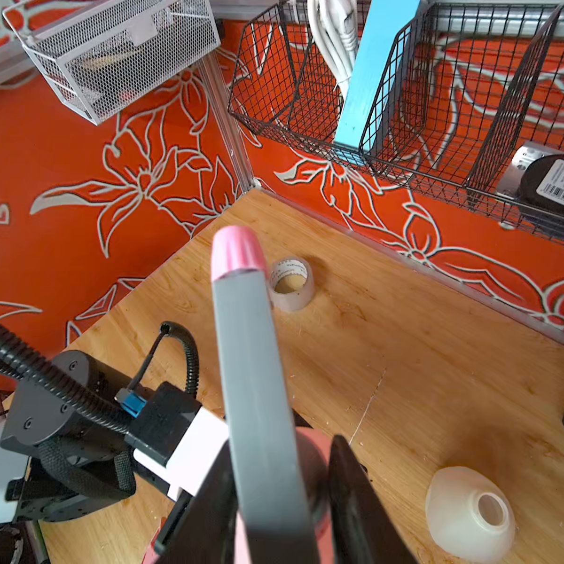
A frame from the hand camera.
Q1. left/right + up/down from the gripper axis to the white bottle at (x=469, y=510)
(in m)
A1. 0.166 m to the right, 0.219 m down.

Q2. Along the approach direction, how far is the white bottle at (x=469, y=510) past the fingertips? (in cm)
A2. 10.7 cm.

